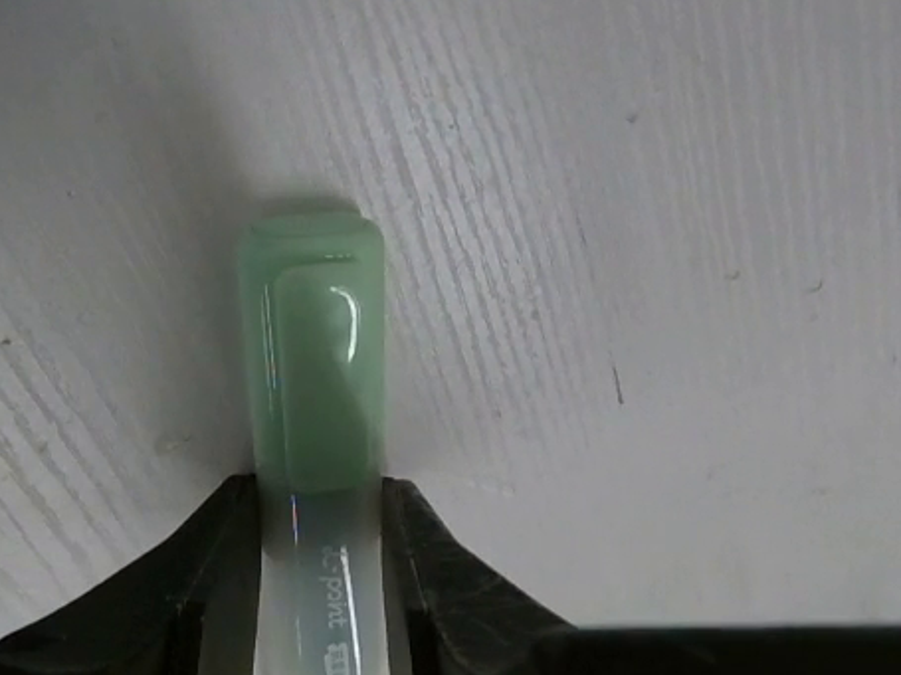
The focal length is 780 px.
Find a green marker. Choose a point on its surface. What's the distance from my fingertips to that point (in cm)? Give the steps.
Where the fingertips would meet: pixel (323, 489), depth ~ 14.9 cm
Green marker: pixel (311, 270), depth ~ 12.1 cm
Forward = object depth - fingertip depth = 12.1 - 14.9 = -2.8 cm
Right of the fingertips ~ -0.1 cm
Down from the fingertips ~ -3.7 cm
Total distance = sqrt(forward**2 + right**2 + down**2) = sqrt((-2.8)**2 + (-0.1)**2 + (-3.7)**2) = 4.6 cm
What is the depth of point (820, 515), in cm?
18.4
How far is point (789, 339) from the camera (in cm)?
15.7
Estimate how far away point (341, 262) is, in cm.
12.2
